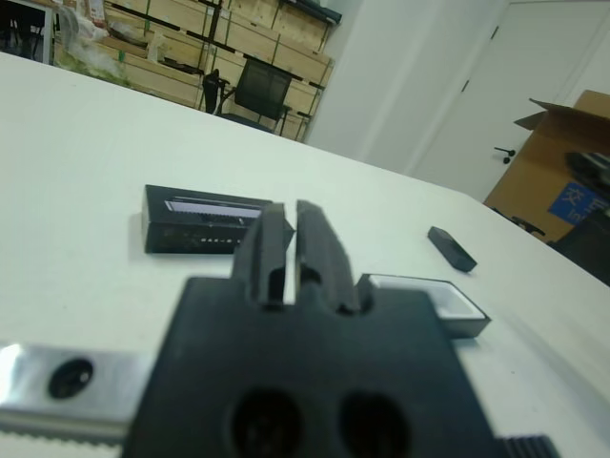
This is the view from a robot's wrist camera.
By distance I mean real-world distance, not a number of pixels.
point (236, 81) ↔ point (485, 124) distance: 2.00 m.
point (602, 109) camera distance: 1.40 m.
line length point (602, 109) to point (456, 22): 1.37 m.
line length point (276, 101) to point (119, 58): 1.17 m.
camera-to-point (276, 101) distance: 2.17 m.
